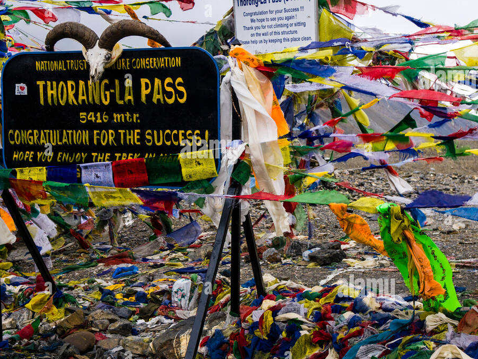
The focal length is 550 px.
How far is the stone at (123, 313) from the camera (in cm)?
576.6
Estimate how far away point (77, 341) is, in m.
4.996
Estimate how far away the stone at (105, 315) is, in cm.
555.9
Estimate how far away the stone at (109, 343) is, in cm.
500.4
